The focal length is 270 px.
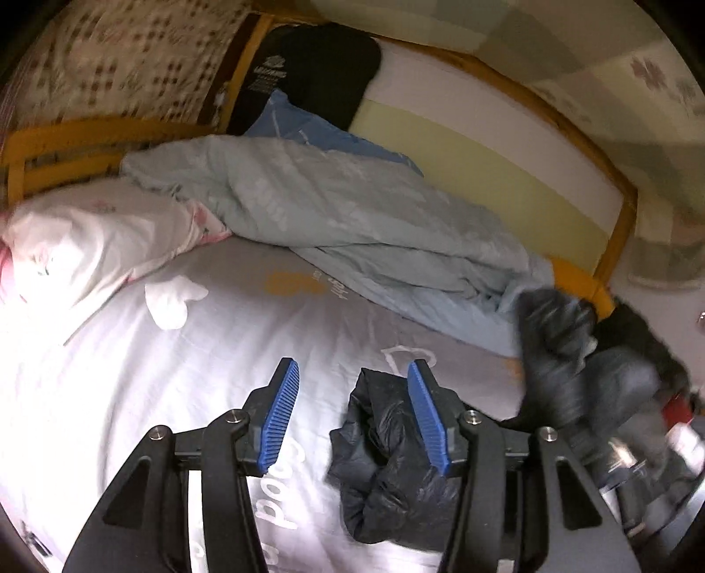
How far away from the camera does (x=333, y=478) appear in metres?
0.225

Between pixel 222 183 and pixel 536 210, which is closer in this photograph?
pixel 222 183

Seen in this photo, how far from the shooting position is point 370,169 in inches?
28.36

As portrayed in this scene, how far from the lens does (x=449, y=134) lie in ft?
2.966

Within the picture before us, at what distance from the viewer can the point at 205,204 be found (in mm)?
566

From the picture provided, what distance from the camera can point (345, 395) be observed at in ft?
1.108

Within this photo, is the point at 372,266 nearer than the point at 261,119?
Yes

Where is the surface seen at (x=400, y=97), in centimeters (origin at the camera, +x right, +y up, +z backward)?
(20.4, 79.2, -86.1)

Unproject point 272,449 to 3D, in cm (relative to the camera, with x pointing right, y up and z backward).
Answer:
(-2.3, -4.7, -7.0)

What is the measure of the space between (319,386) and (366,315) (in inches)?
9.53

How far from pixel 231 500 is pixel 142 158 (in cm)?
82.2

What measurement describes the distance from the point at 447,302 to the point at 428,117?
779 millimetres

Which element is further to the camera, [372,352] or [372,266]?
[372,266]

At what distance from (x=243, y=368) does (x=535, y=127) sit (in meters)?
1.358

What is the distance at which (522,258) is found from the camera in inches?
30.47

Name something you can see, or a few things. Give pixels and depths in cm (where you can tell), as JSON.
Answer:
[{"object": "white pillow", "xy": [88, 238]}, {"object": "crumpled light blue duvet", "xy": [353, 211], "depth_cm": 63.3}, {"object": "white printed bedsheet", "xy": [132, 388], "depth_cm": 20.8}, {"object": "black puffer jacket", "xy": [392, 467]}]

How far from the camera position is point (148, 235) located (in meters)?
0.376

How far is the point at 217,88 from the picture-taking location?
773 mm
